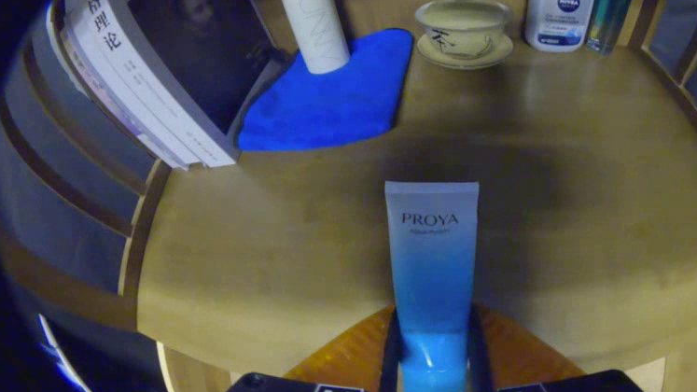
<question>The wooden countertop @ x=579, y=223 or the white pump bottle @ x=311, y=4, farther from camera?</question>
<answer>the white pump bottle</answer>
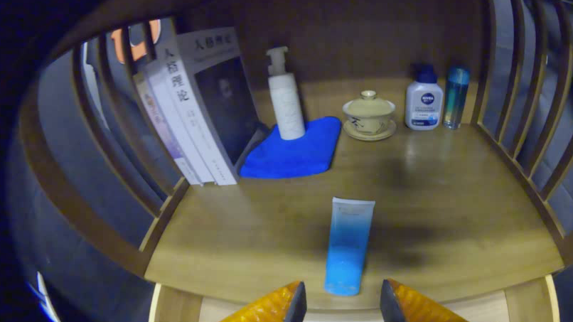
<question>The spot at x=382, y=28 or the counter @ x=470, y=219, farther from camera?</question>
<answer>the spot at x=382, y=28</answer>
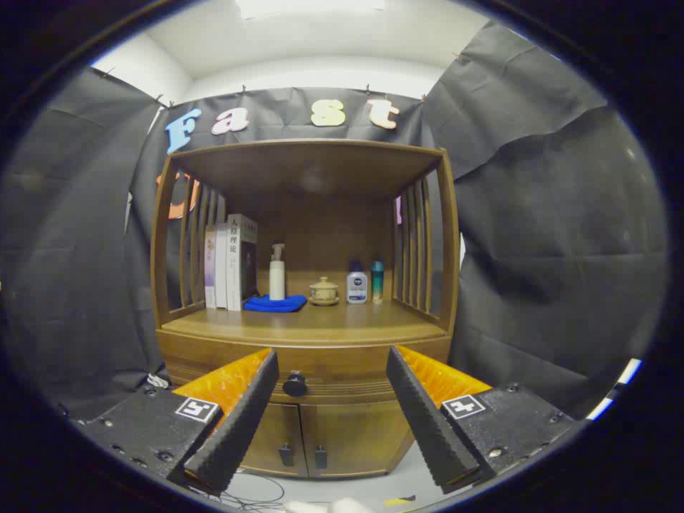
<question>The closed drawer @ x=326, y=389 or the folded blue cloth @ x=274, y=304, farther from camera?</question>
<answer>the folded blue cloth</answer>
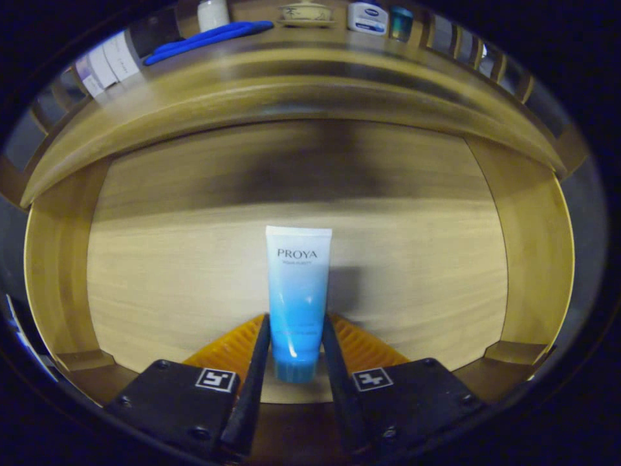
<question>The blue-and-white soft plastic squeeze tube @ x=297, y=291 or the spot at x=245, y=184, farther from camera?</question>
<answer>the spot at x=245, y=184</answer>
